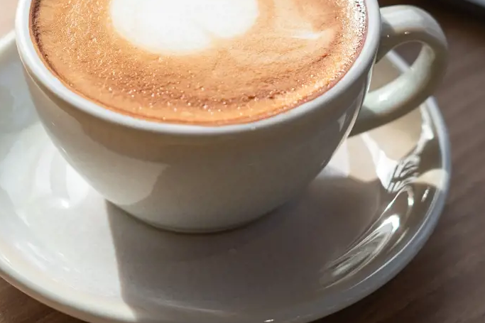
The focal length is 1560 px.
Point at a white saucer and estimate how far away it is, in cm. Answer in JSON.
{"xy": [168, 265], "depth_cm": 42.4}
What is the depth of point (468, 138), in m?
0.49
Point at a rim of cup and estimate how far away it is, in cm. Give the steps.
Pixel: (190, 129)
Endpoints: (15, 32), (376, 25)
Apparent span = sqrt((376 - 15)^2 + (32 - 25)^2) = 361 px
True span: about 9.6 cm
Distance from the camera = focal length * true span / apparent span = 1560 * 9.6 / 361 = 41.5 cm
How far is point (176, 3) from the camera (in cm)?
43.5
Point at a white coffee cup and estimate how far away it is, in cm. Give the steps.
Pixel: (234, 150)
Endpoints: (55, 143), (442, 75)
Apparent span = sqrt((442 - 55)^2 + (143 - 75)^2) = 393 px
True span: about 10.3 cm
Distance from the camera = focal length * true span / apparent span = 1560 * 10.3 / 393 = 40.9 cm
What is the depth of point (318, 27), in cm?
43.1
